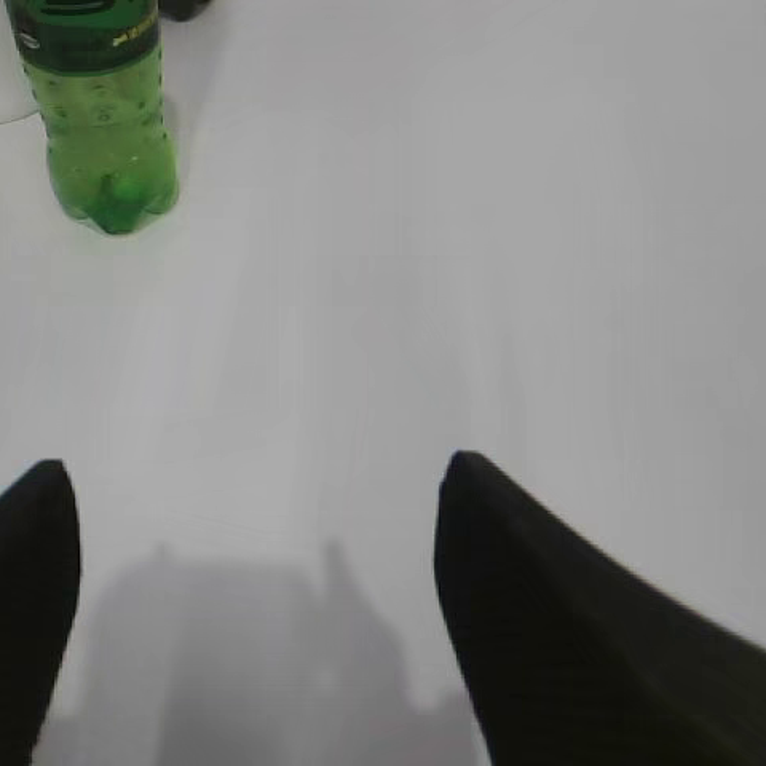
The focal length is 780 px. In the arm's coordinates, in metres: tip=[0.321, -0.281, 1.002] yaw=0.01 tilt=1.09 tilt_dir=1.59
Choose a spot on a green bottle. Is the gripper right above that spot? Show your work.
Green bottle: pixel (99, 112)
Where the gripper would land: (264, 729)
Error right in the picture ≈ -0.059 m
Error up in the picture ≈ 0.204 m
Picture right, in the arm's axes = (cos(yaw), sin(yaw)) = (cos(0.01), sin(0.01)) = (1.000, 0.010)
Picture up, in the arm's axes = (-sin(yaw), cos(yaw)) = (-0.010, 1.000)
Move = error right · picture right + error up · picture up = -0.059 · (1.000, 0.010) + 0.204 · (-0.010, 1.000) = (-0.061, 0.203) m
Goal = tip + move = (0.321, -0.281) + (-0.061, 0.203) = (0.260, -0.078) m
Distance to move = √((-0.061)² + 0.203²) = 0.212 m
Lined up (within 0.02 m)? 0.212 ≥ 0.02, so no
